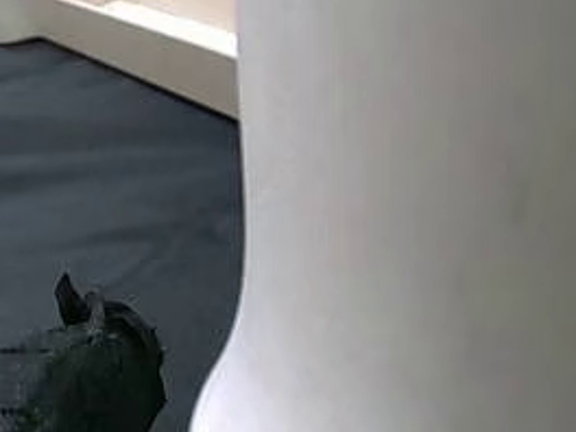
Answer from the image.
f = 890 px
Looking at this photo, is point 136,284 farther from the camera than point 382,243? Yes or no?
yes
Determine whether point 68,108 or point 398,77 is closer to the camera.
point 398,77
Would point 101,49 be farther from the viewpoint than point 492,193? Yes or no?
yes
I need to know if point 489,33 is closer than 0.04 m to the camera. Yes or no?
no
